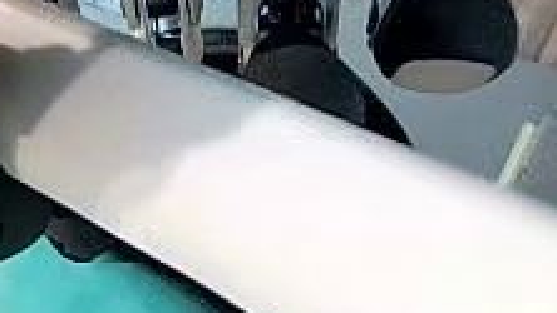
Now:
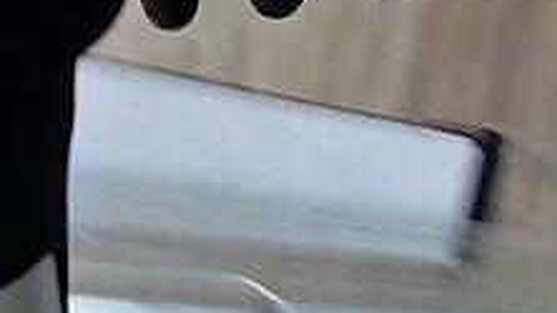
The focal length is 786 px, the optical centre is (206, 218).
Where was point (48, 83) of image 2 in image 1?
on the gripper
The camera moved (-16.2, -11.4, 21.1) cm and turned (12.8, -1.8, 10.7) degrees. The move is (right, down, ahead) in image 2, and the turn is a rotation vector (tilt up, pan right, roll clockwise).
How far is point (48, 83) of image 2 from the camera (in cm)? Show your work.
Match in image 1: it moves with the camera, so can't triangulate
Depth by eye ≈ 7.1 cm
